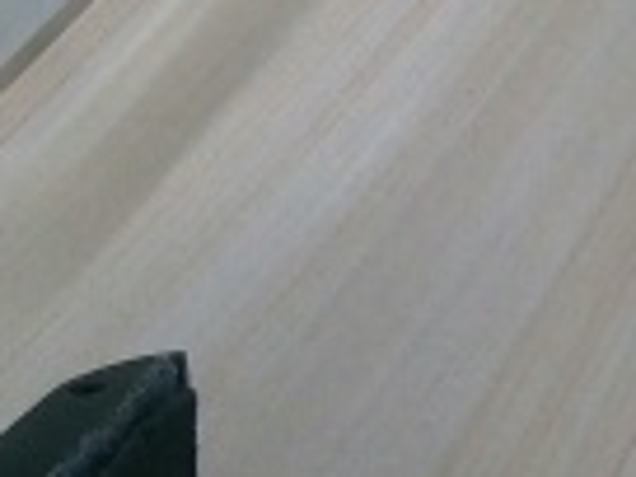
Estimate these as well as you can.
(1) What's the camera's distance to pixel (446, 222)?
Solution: 15.8 centimeters
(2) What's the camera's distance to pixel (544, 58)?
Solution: 17.5 centimeters
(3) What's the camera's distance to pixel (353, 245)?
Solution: 15.6 centimeters
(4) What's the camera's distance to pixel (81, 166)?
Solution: 16.5 centimeters
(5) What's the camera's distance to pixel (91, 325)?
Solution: 15.1 centimeters
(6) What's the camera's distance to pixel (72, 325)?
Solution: 15.1 centimeters
